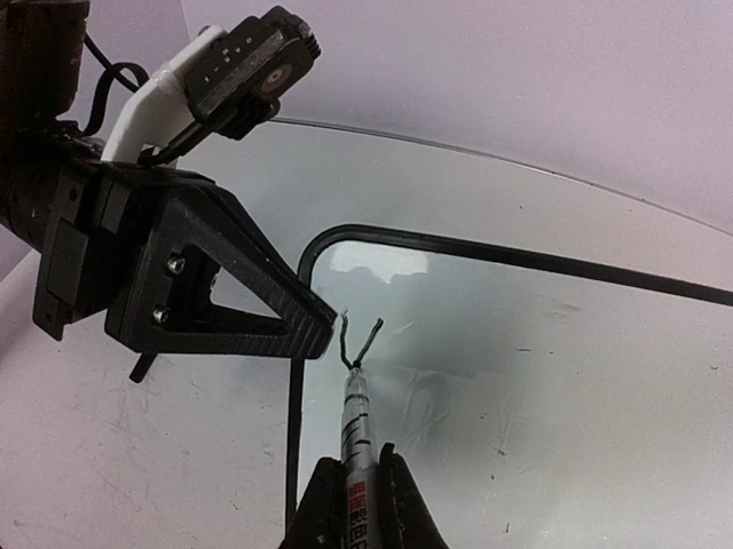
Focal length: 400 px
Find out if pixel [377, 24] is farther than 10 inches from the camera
Yes.
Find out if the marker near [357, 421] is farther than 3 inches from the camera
Yes.
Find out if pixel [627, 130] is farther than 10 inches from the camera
Yes.
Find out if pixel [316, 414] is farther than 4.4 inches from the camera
Yes.
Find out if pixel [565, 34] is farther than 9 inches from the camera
Yes.
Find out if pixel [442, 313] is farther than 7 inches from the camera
No.
